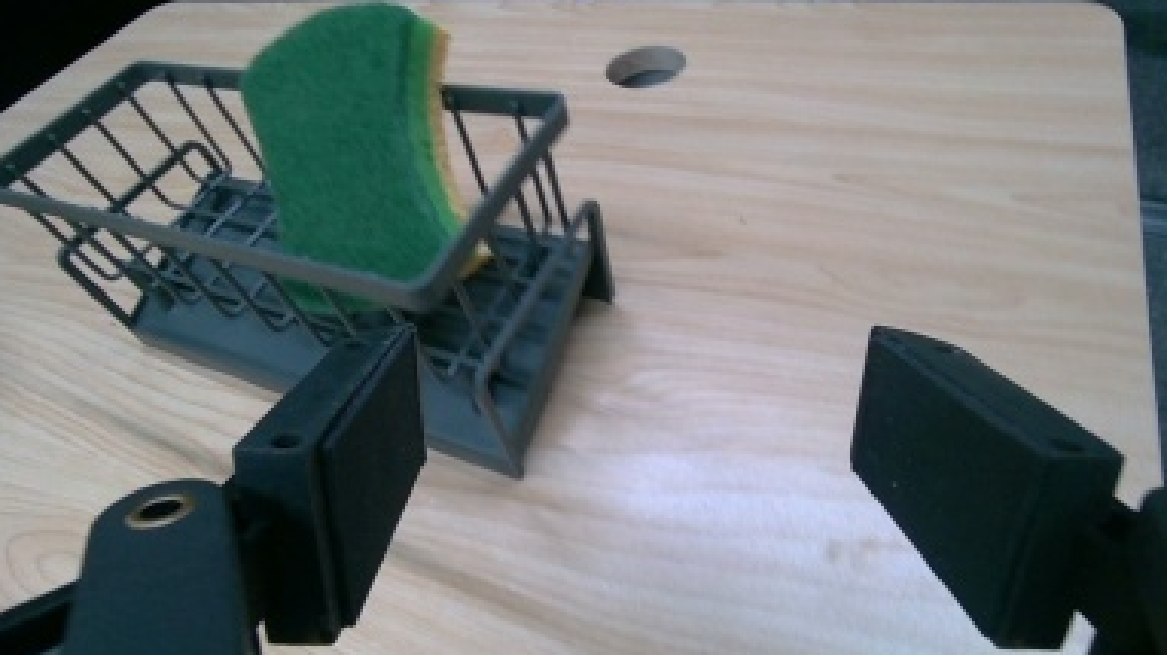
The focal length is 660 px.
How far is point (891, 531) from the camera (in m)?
0.215
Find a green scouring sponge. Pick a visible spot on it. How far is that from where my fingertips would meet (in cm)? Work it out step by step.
Where the fingertips would meet: pixel (639, 382), depth: about 11.2 cm
Green scouring sponge: pixel (339, 89), depth: about 22.1 cm
Forward = object depth - fingertip depth = 22.1 - 11.2 = 10.9 cm
Right of the fingertips: about -9.2 cm
Down from the fingertips: about -9.2 cm
Total distance = sqrt(forward^2 + right^2 + down^2) = sqrt(10.9^2 + (-9.2)^2 + (-9.2)^2) = 17.0 cm
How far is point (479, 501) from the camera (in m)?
0.248
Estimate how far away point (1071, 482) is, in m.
0.065
